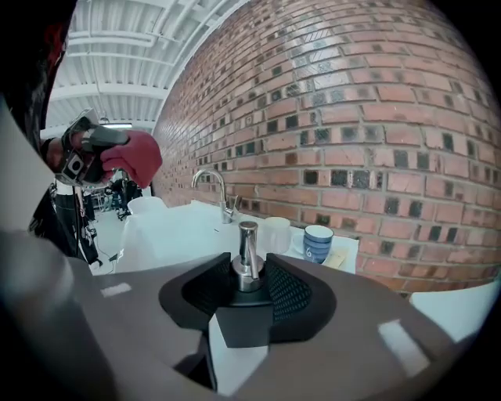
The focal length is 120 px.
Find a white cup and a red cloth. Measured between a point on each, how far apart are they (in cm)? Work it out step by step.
White cup: pixel (275, 237), depth ≈ 33.2 cm
Red cloth: pixel (142, 152), depth ≈ 16.4 cm
Offset across the image ≈ 33.9 cm
Depth offset = 33.2 − 16.4 = 16.8 cm
Straight-line distance = √(offset across the image² + depth offset²) = √(33.9² + 16.8²) = 37.8 cm
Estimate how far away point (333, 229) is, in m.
0.32
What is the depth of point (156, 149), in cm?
19.1
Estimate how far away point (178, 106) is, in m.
1.07
